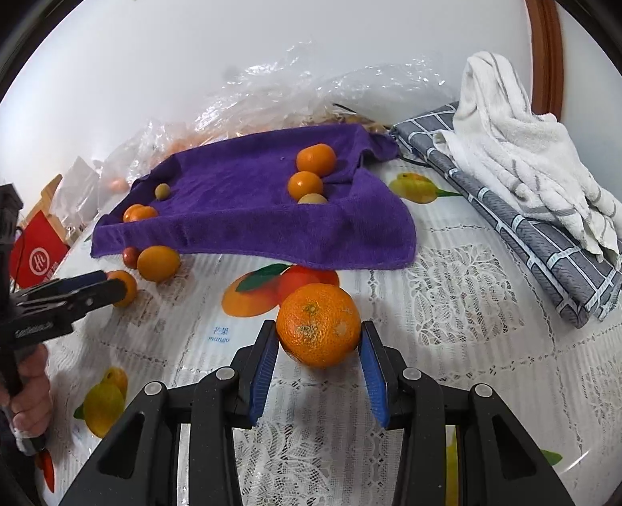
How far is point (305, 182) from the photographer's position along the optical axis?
21.2 centimetres

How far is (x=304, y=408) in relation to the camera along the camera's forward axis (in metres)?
0.107

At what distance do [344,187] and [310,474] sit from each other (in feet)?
0.734

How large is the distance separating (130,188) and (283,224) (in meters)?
0.441

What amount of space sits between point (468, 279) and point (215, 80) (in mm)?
528

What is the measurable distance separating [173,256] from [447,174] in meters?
0.271

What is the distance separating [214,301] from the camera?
16.8cm

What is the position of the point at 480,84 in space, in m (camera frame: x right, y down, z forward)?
(0.181, -0.188, 0.172)

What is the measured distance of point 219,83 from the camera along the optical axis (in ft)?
1.253

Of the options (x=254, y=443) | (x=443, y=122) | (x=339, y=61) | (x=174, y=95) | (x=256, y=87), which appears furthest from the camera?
(x=174, y=95)

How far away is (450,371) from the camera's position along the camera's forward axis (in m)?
0.105

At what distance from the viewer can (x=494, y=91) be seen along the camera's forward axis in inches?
6.32

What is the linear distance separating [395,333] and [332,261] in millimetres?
65

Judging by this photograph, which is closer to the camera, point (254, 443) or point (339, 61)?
point (254, 443)

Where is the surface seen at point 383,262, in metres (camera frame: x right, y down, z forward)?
(0.049, 0.006, 0.162)

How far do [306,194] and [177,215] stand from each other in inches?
4.66

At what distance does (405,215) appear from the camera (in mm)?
162

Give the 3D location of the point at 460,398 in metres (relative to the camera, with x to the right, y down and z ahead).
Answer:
(0.050, 0.049, 0.061)

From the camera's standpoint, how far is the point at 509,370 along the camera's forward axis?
0.092m

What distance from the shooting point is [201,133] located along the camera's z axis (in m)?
0.374

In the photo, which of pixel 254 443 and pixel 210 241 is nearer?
pixel 254 443

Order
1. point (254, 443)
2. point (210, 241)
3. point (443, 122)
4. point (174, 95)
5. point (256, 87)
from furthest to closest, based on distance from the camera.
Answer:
1. point (174, 95)
2. point (256, 87)
3. point (443, 122)
4. point (210, 241)
5. point (254, 443)

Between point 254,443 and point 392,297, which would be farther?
point 392,297
